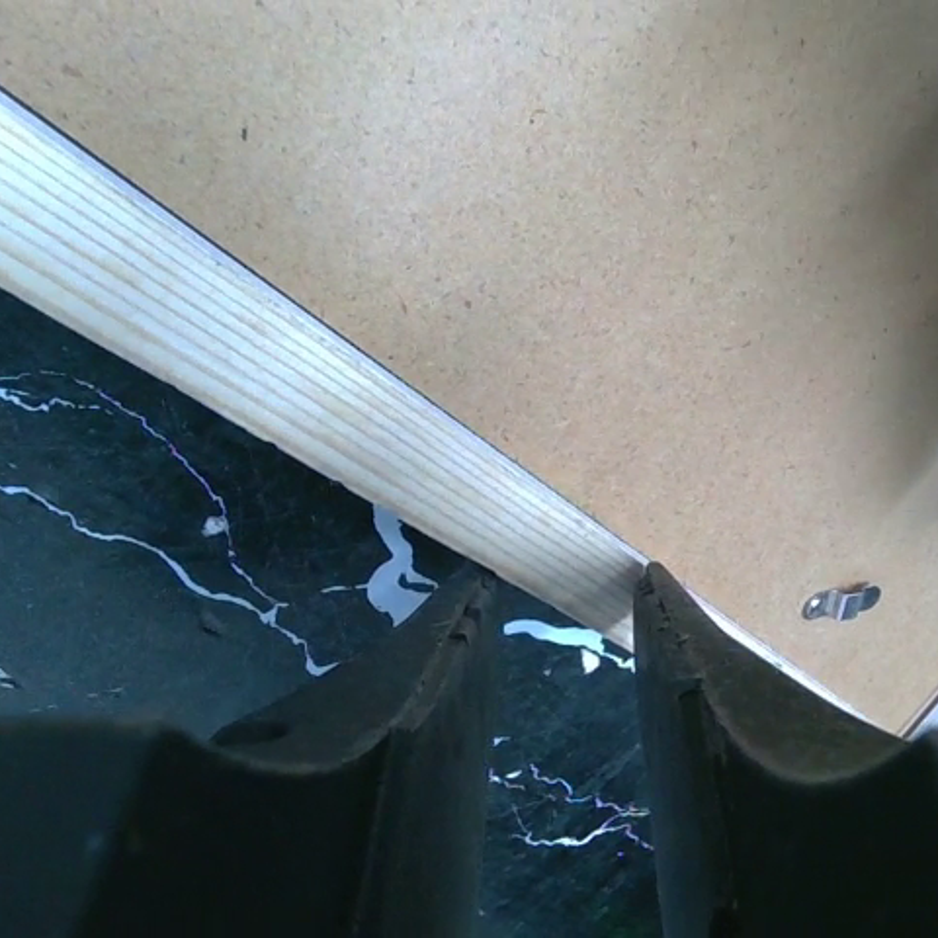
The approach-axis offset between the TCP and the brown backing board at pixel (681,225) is 0.03 metres.
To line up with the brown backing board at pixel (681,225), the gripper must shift right.
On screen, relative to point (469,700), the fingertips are higher.
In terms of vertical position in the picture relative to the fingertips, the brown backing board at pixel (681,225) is further up.
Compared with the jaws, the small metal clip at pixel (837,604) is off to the right.
